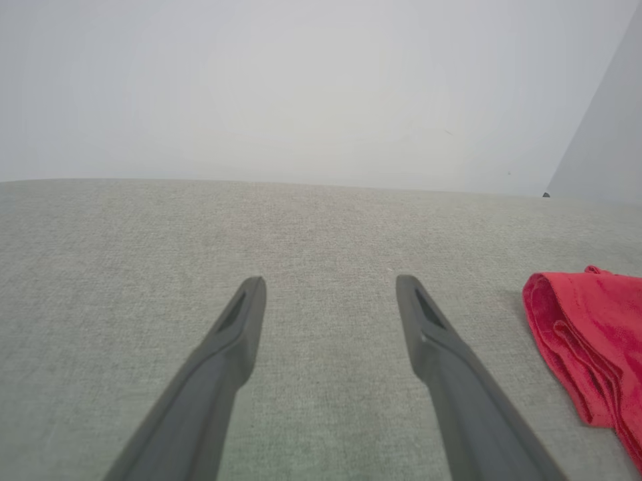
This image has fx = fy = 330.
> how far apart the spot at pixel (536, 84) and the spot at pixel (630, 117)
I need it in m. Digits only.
0.21
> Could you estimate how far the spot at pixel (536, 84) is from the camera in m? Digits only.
0.54
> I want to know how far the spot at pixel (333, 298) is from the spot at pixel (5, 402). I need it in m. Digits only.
0.17
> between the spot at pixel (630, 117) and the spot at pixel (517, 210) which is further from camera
spot at pixel (630, 117)
